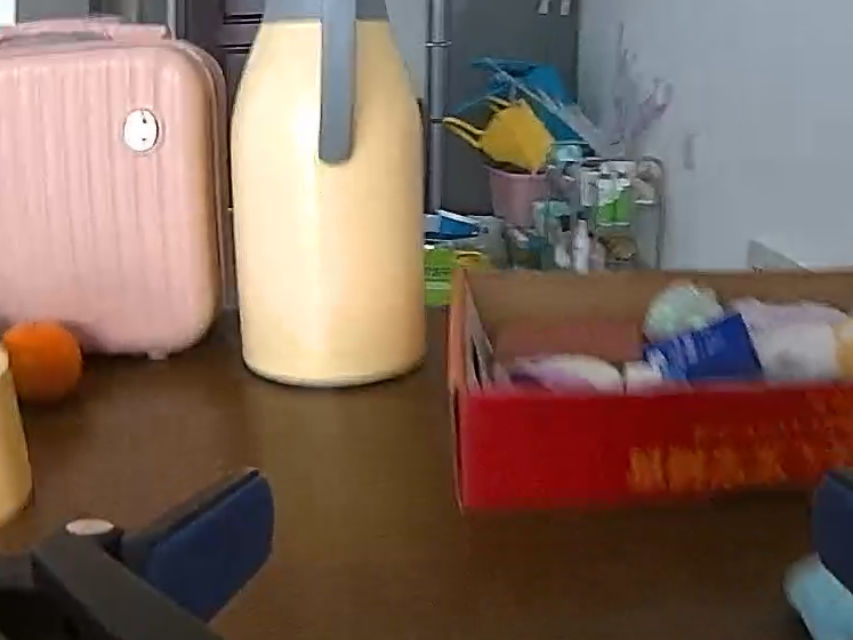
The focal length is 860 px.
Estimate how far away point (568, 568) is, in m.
0.382
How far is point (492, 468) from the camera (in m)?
0.420
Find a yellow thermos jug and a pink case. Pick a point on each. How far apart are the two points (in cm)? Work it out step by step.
Yellow thermos jug: at (330, 176), depth ≈ 54.4 cm
Pink case: at (39, 199), depth ≈ 53.9 cm
Difference across the image ≈ 22.6 cm
Depth difference = 54.4 - 53.9 = 0.5 cm
Straight-line distance = √(difference across the image² + depth difference²) = √(22.6² + 0.5²) = 22.6 cm
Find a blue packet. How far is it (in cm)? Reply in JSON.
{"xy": [701, 353], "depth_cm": 54.0}
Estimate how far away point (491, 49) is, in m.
3.182
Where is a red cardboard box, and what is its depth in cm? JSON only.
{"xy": [724, 456], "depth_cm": 43.0}
